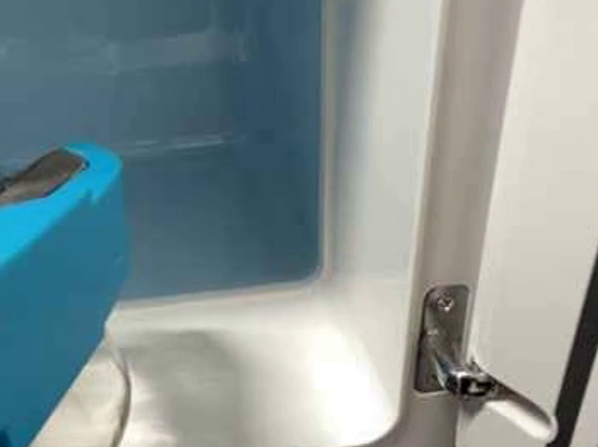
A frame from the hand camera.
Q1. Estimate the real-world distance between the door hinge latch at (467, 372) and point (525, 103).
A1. My estimate is 68 millimeters.

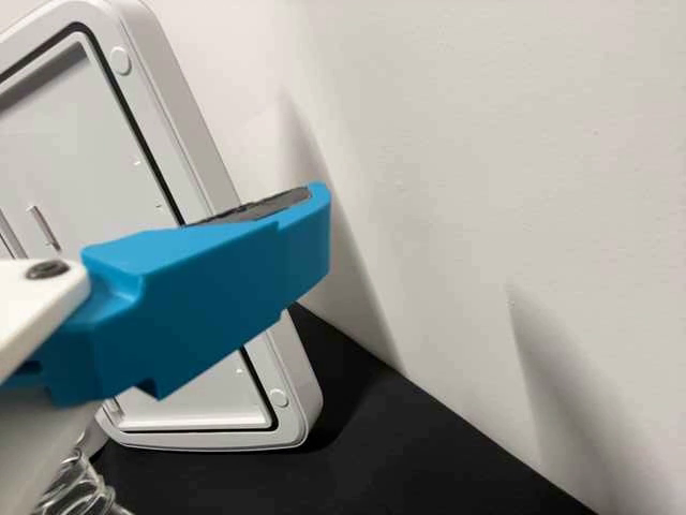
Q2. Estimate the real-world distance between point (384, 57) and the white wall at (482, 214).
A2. My estimate is 121 millimeters.

